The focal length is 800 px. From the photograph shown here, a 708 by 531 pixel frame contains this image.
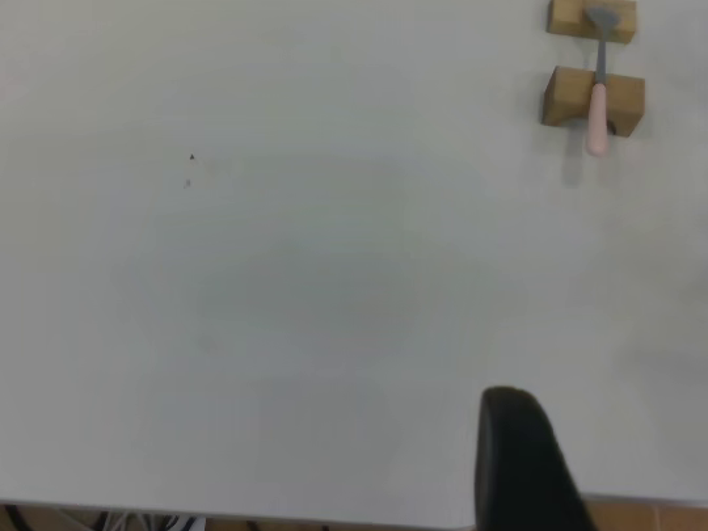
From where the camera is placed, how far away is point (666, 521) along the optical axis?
3.978 ft

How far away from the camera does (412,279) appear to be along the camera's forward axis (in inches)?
19.94

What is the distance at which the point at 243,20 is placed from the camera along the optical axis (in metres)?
0.596

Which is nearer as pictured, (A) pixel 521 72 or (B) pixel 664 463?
(B) pixel 664 463

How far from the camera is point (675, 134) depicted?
1.850 feet

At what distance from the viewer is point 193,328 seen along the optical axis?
487mm

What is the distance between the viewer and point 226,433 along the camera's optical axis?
46.0 centimetres

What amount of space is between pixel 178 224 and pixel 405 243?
147 mm

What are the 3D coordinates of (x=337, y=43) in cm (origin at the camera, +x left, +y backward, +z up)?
(1.2, -58.9, 16.3)

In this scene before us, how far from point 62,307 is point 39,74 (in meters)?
0.184

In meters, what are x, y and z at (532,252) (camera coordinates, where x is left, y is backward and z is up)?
(-0.115, -0.519, 0.008)

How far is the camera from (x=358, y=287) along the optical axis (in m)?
0.503

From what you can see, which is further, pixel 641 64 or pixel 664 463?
pixel 641 64

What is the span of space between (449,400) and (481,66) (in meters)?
0.253

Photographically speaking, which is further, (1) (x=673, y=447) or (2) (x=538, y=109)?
(2) (x=538, y=109)

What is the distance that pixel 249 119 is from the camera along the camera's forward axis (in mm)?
556

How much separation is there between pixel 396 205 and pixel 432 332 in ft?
0.302
